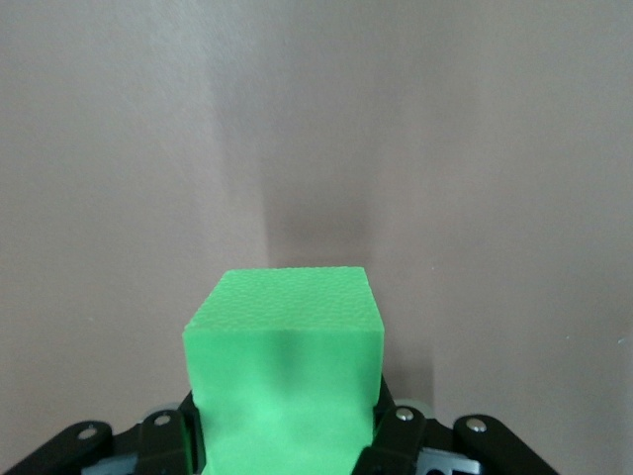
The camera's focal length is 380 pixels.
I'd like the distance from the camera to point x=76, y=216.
Maybe 23 cm.
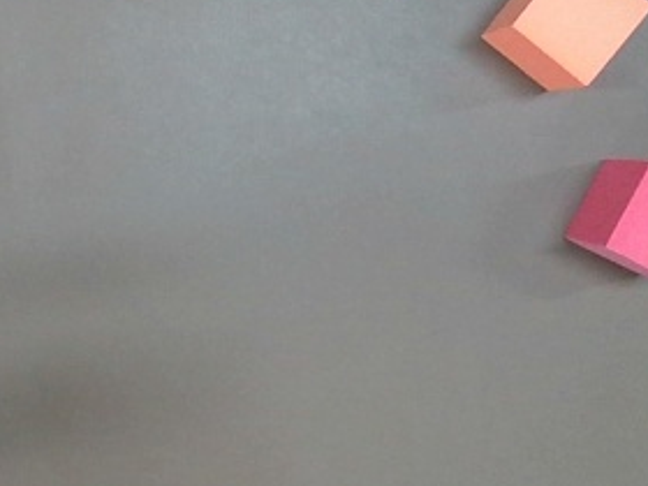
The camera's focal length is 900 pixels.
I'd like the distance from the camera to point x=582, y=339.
Maybe 66 cm.
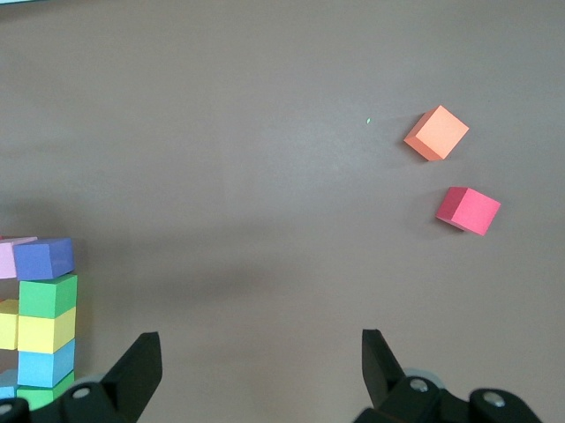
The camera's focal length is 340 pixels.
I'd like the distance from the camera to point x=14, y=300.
Maybe 62 cm.
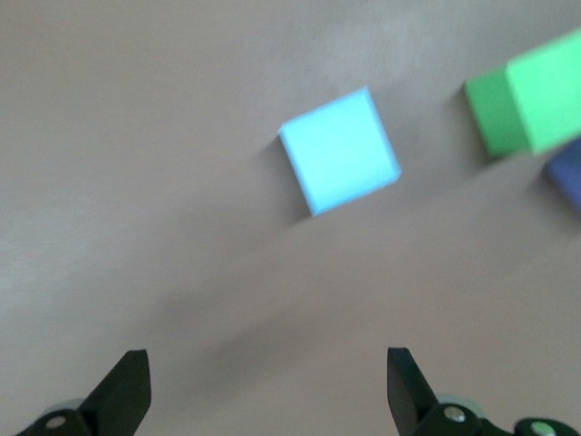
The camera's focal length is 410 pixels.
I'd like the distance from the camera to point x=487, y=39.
Maybe 30 cm.
